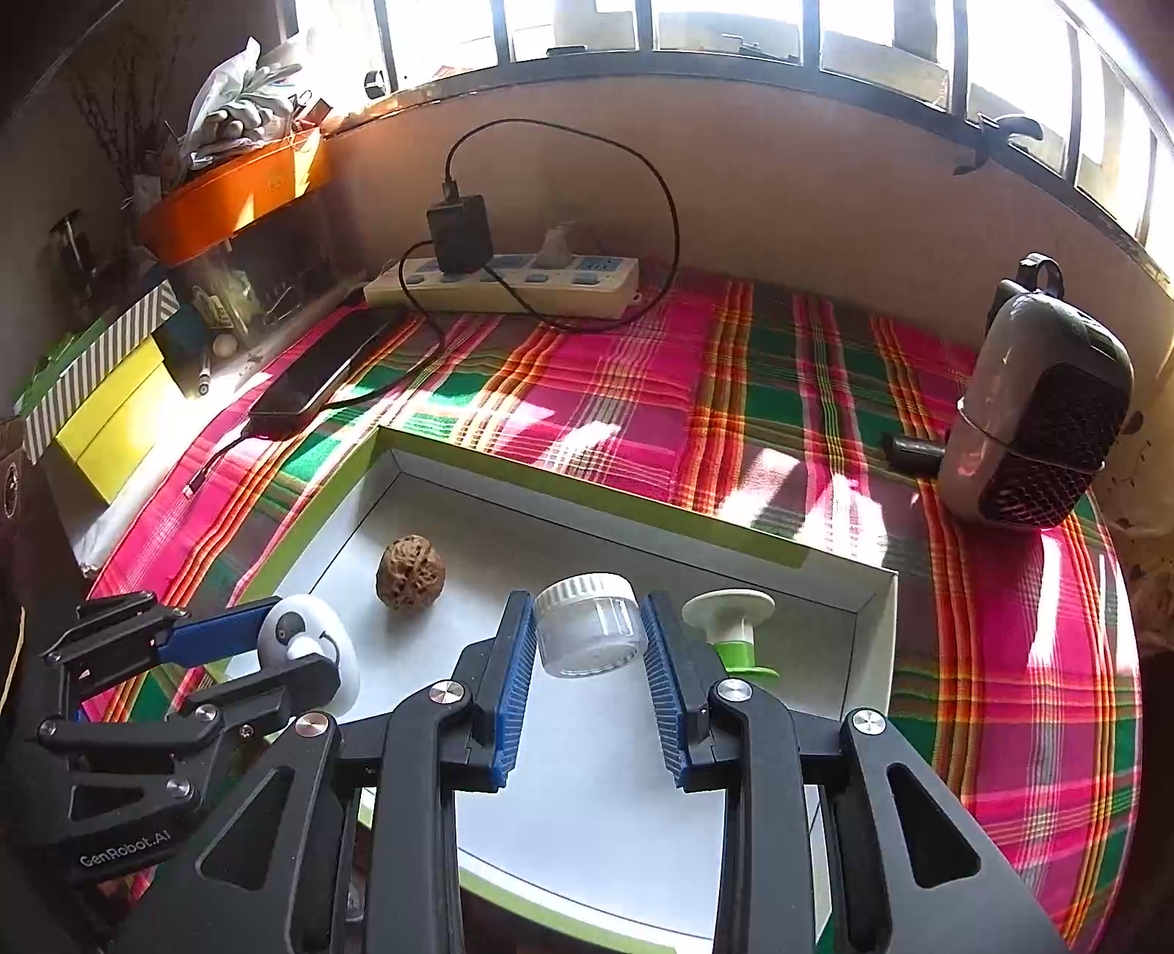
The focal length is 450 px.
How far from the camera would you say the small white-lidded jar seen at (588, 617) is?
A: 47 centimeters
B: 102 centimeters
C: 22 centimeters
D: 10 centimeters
D: 10 centimeters
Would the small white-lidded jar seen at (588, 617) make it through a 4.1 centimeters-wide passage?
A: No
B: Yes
B: Yes
